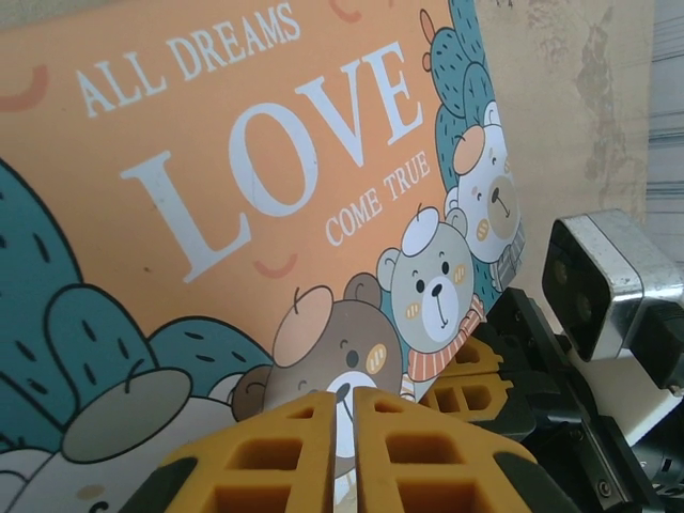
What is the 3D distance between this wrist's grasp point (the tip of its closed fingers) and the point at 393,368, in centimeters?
3.7

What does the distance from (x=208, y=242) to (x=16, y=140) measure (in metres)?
0.03

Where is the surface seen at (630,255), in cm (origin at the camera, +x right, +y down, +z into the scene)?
(9.4, 0.1, 13.2)

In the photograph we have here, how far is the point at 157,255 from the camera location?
0.07m

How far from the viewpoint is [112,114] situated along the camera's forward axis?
0.07 m

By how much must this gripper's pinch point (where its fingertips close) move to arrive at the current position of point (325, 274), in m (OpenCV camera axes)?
(-0.004, -0.029, 0.009)

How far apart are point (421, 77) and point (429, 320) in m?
0.07

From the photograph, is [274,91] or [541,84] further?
[541,84]

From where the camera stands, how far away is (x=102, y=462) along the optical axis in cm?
7.2

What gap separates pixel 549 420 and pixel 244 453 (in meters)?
0.13

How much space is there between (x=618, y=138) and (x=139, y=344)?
1.774 ft

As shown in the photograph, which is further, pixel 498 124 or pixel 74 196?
pixel 498 124

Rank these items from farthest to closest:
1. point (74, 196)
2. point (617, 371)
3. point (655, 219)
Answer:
point (655, 219) → point (617, 371) → point (74, 196)

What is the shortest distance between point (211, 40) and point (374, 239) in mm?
61

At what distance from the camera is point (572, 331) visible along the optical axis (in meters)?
0.15

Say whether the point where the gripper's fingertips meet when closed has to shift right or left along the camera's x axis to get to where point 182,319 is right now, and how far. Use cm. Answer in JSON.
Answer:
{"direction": "left", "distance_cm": 3.0}

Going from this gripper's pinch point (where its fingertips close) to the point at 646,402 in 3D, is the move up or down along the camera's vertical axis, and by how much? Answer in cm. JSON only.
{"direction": "down", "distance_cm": 2.0}

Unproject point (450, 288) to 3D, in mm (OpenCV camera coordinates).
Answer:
(38, 12, 142)

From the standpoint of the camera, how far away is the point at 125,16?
0.228 feet

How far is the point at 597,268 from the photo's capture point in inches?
5.17

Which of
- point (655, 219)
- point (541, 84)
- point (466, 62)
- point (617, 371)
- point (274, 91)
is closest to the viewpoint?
point (274, 91)

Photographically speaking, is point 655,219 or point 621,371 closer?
point 621,371

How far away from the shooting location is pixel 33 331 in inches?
2.51

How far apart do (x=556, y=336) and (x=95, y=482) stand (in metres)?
0.18

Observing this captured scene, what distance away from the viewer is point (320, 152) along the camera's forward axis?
97 mm

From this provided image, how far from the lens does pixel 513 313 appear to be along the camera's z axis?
19.5 cm

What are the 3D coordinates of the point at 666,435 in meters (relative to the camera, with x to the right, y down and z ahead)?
(0.139, 0.077, 0.174)
